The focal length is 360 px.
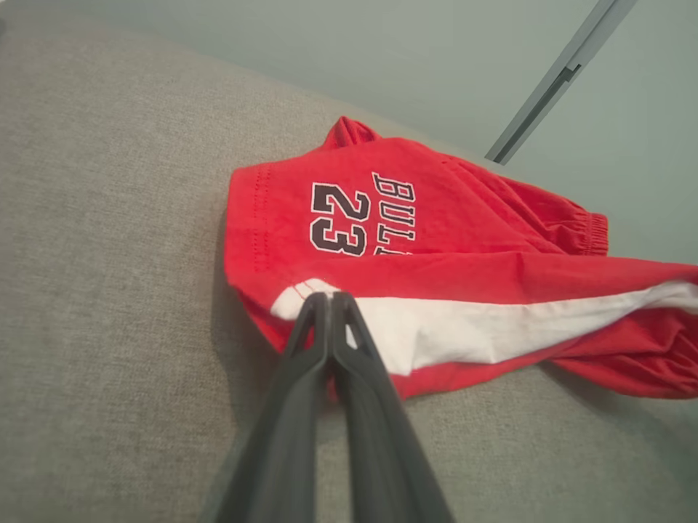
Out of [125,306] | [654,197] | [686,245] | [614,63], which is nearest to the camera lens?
[125,306]

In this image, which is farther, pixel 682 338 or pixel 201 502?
pixel 682 338

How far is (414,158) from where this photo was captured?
0.664 feet

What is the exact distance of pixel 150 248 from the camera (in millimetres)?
159

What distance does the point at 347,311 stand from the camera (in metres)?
0.094

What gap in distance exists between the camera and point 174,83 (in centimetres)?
26.7

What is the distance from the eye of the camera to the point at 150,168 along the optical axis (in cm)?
19.1

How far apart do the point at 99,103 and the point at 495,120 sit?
0.759 m

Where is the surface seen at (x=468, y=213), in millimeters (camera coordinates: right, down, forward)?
(69, -27, 210)

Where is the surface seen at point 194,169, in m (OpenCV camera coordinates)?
(-0.089, -0.053, 0.205)

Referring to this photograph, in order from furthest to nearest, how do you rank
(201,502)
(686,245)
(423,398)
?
(686,245) → (423,398) → (201,502)

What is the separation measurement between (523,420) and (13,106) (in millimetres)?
324

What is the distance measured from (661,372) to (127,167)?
306 millimetres

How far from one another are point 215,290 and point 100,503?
0.284 ft

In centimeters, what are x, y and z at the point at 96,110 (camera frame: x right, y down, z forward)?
(-15.0, -9.0, 20.7)

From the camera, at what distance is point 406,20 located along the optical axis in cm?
62.0

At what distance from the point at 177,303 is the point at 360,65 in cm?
64.0

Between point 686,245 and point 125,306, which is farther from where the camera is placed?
point 686,245

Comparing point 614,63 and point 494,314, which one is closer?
point 494,314

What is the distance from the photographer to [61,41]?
248 mm

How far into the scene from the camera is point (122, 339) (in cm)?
13.0

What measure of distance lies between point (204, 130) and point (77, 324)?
157 mm

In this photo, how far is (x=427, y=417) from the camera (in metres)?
0.164
